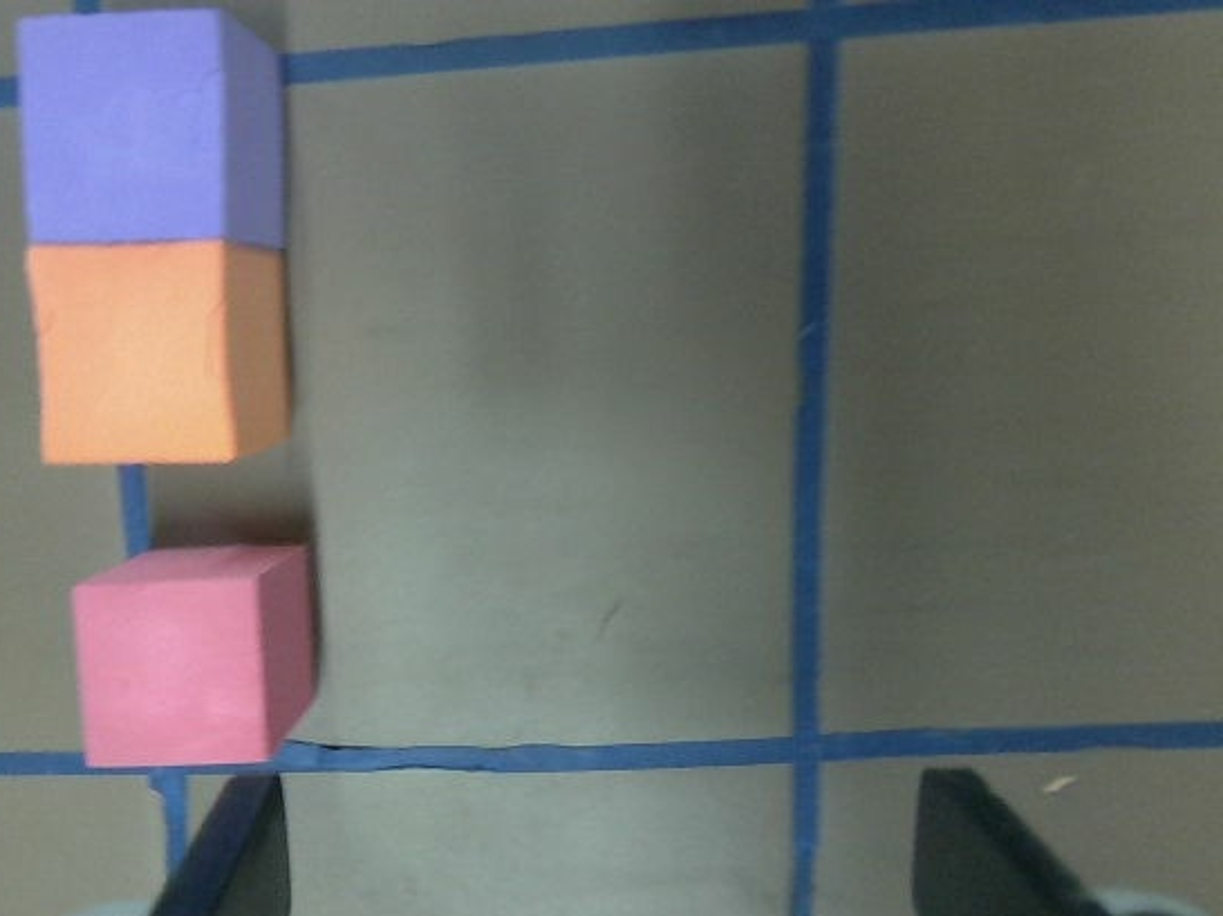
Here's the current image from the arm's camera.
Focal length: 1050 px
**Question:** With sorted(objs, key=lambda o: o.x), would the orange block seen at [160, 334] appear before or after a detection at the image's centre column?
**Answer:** Before.

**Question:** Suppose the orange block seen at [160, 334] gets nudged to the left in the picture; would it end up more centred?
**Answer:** No.

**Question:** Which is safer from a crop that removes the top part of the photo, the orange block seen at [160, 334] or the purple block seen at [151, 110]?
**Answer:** The orange block.

